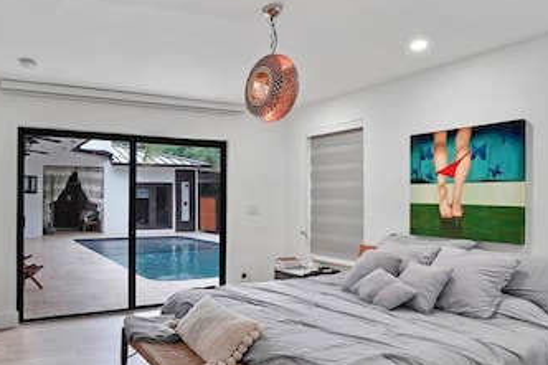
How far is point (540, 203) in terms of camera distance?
364 cm

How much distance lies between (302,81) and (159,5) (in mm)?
2228

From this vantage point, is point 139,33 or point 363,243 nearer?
point 139,33

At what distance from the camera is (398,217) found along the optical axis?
4.54m

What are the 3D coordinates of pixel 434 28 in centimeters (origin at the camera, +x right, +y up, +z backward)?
(110, 110, -345)

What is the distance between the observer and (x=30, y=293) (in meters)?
4.74

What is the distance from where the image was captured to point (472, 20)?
3.34 m

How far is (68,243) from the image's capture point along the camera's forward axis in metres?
5.63

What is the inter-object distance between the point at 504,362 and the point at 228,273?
11.9 feet

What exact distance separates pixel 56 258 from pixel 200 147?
8.44 feet

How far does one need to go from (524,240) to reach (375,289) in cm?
121

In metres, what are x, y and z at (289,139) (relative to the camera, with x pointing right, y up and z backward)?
(0.15, 0.58, -6.07)

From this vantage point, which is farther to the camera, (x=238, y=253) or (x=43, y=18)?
(x=238, y=253)

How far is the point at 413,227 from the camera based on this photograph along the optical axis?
172 inches

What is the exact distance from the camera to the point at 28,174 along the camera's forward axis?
181 inches

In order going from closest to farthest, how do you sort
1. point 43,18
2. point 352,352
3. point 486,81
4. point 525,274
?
point 352,352
point 43,18
point 525,274
point 486,81

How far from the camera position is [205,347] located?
239 centimetres

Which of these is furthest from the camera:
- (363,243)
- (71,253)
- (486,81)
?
(71,253)

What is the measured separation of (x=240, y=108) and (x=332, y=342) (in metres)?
3.86

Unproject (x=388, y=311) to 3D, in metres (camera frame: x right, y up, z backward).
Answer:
(0.76, -0.92, -3.16)

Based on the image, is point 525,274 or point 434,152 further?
point 434,152

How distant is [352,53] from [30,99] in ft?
10.8

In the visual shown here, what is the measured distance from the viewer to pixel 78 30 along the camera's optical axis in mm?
2973
